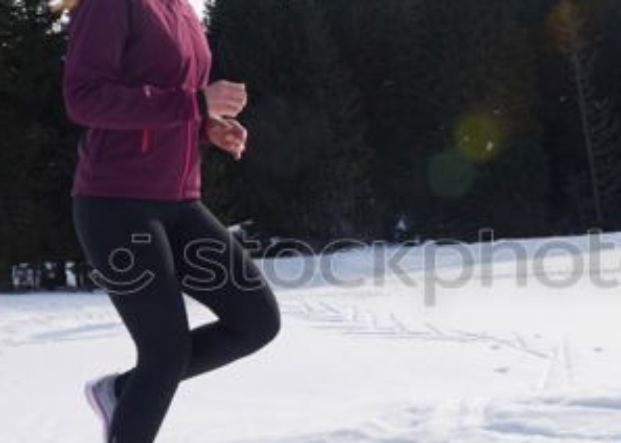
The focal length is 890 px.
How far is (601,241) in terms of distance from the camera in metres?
16.9

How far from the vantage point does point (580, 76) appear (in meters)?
31.6

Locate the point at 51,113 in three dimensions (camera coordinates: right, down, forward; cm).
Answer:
(-600, -249, 2187)

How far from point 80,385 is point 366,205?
2478cm

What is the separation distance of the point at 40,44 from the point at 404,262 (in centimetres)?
1008

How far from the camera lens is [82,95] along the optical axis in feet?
8.50

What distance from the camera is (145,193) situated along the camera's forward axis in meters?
2.67

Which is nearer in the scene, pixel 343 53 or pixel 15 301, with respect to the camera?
pixel 15 301

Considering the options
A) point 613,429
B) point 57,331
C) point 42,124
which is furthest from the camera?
point 42,124

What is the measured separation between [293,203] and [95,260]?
27.7 m

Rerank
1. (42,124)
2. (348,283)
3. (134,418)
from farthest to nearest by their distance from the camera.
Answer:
(42,124)
(348,283)
(134,418)

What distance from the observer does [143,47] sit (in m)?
2.65

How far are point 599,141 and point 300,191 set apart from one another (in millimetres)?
10927

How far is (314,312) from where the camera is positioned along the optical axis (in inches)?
399

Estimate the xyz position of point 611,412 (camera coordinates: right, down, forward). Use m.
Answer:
(1.32, 0.84, 3.77)

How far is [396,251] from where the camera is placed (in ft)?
72.2

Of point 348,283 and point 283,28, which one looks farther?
point 283,28

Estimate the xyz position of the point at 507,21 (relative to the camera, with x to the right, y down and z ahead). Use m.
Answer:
(7.46, -7.53, 33.55)

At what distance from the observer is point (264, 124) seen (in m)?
30.5

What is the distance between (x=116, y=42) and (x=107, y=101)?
0.18 meters

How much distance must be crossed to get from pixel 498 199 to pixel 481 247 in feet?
42.0

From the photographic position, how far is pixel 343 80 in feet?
103

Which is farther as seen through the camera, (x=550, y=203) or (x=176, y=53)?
(x=550, y=203)
